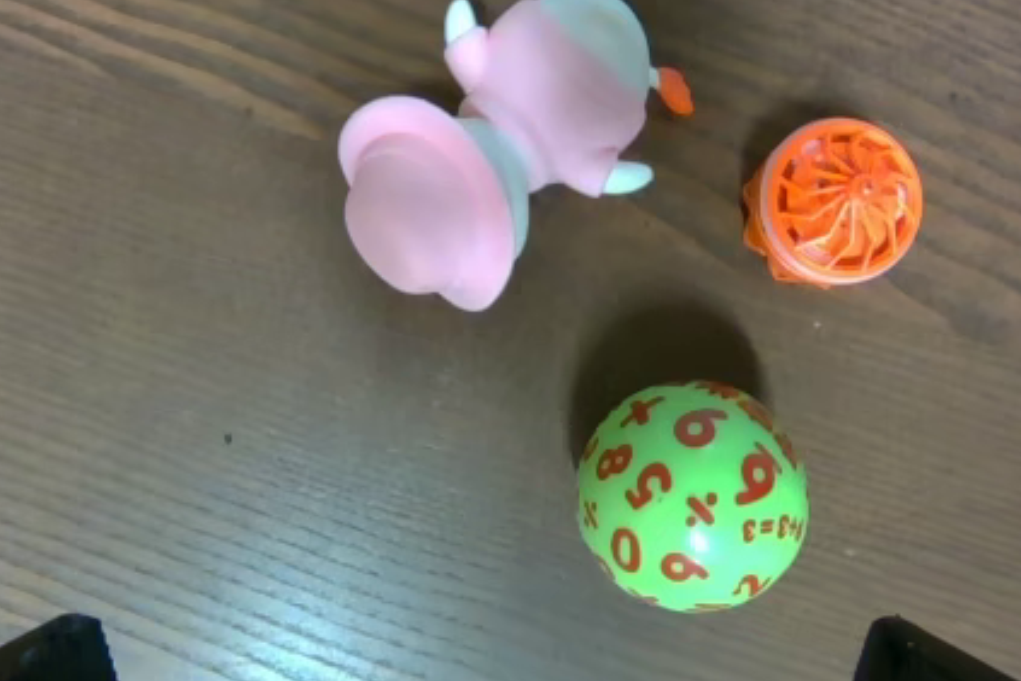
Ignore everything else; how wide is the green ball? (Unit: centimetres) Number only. 6.1
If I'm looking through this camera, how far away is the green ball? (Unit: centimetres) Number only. 20.2
